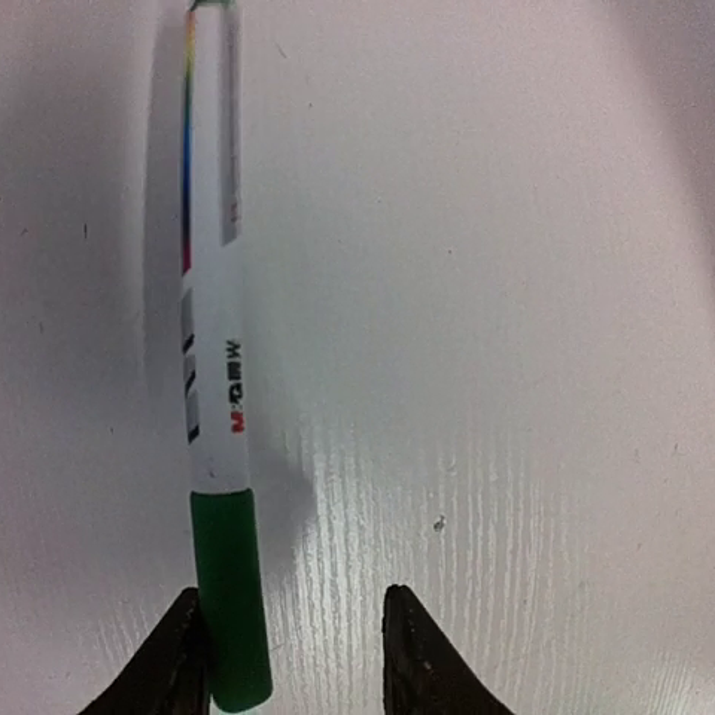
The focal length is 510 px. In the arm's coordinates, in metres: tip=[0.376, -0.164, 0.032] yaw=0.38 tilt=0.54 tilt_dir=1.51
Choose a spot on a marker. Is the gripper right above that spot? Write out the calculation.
Marker: pixel (243, 688)
Going straight down, the gripper lands at: (271, 548)
Gap right in the picture ~ -0.013 m
Gap up in the picture ~ -0.016 m
Picture right, in the arm's axes = (cos(yaw), sin(yaw)) = (cos(0.38), sin(0.38)) = (0.929, 0.371)
Picture up, in the arm's axes = (-sin(yaw), cos(yaw)) = (-0.371, 0.929)
Move = gap right * picture right + gap up * picture up = -0.013 * (0.929, 0.371) + (-0.016) * (-0.371, 0.929) = (-0.006, -0.020) m
New position = tip + move = (0.376, -0.164) + (-0.006, -0.020) = (0.370, -0.184) m
Length of the move = sqrt((-0.006)**2 + (-0.020)**2) = 0.021 m
Lined up (within 0.02 m)? 0.021 >= 0.02, so no
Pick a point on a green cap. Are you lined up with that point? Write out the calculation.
Green cap: pixel (222, 517)
Going straight down, the gripper lands at: (271, 548)
Gap right in the picture ~ -0.016 m
Gap up in the picture ~ 0.020 m
Picture right, in the arm's axes = (cos(yaw), sin(yaw)) = (cos(0.38), sin(0.38)) = (0.929, 0.371)
Picture up, in the arm's axes = (-sin(yaw), cos(yaw)) = (-0.371, 0.929)
Move = gap right * picture right + gap up * picture up = -0.016 * (0.929, 0.371) + 0.020 * (-0.371, 0.929) = (-0.022, 0.013) m
New position = tip + move = (0.376, -0.164) + (-0.022, 0.013) = (0.354, -0.151) m
Length of the move = sqrt((-0.022)**2 + 0.013**2) = 0.026 m
Lined up (within 0.02 m)? 0.026 >= 0.02, so no
